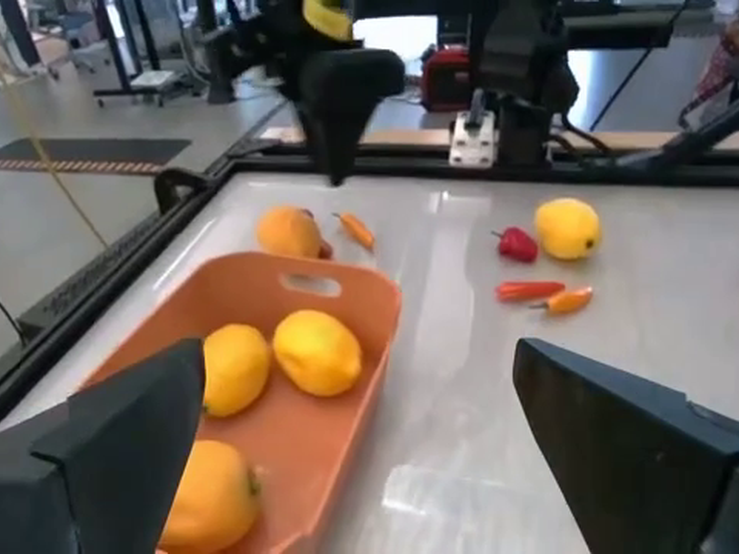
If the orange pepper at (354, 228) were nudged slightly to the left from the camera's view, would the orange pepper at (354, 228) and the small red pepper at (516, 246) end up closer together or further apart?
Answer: Further apart.
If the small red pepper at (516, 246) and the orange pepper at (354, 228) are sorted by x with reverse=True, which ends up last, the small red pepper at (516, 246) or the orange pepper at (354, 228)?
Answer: The orange pepper.
